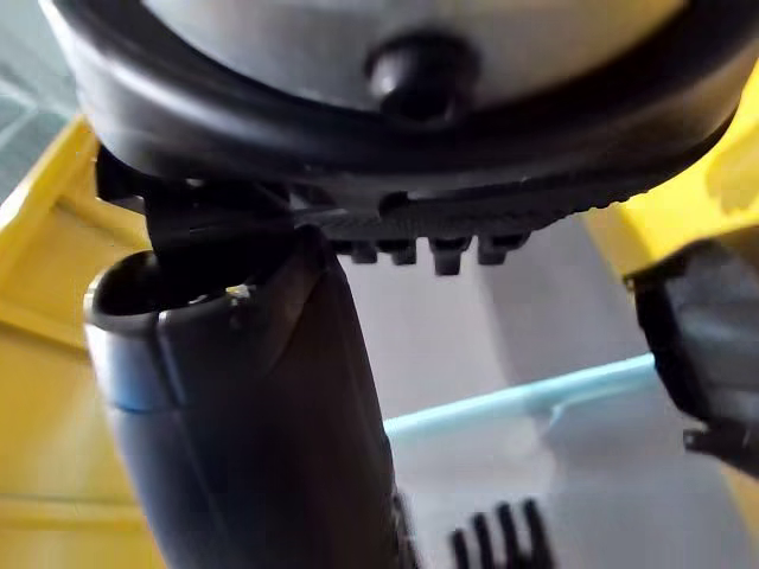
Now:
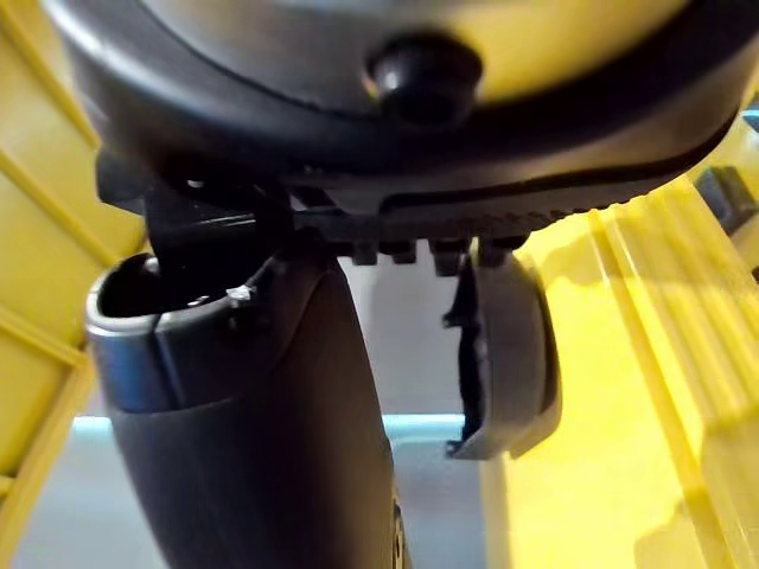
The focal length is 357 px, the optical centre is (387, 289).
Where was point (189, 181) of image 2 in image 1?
on the gripper
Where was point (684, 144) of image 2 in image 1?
on the gripper
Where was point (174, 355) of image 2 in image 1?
on the gripper
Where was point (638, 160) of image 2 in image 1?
on the gripper
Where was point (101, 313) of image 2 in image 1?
on the gripper
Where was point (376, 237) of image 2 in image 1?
on the gripper
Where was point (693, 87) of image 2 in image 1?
on the gripper
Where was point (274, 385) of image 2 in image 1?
on the gripper
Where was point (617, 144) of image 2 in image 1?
on the gripper
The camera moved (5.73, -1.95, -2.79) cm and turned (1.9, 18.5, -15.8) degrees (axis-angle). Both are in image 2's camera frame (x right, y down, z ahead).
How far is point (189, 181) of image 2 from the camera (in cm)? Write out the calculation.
Match in image 1: it moves with the camera, so can't triangulate
Depth by eye ≈ 6.5 cm
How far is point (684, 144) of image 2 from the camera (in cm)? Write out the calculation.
Match in image 1: it moves with the camera, so can't triangulate
Depth by eye ≈ 6.2 cm
